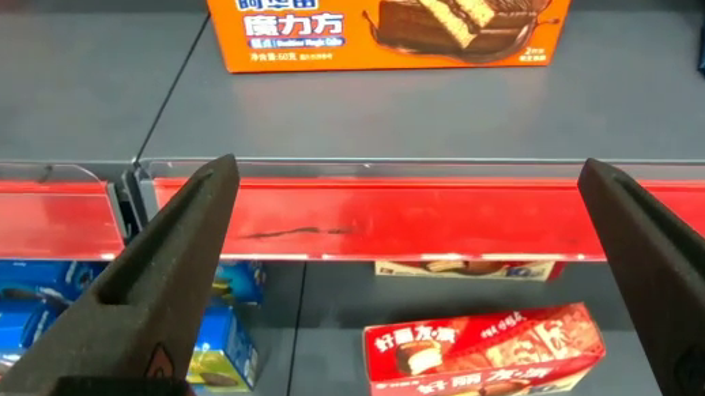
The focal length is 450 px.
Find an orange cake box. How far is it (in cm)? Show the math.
Location: (323, 3)
Edges: (210, 6), (568, 6)
Apparent size = 568 - 210 = 358 px
True size ≈ 17.3 cm
Distance from the camera = focal length · true size / apparent size = 450 · 17.3 / 358 = 21.7 cm
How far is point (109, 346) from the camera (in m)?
0.066
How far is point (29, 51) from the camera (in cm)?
25.5
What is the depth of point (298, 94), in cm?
22.8
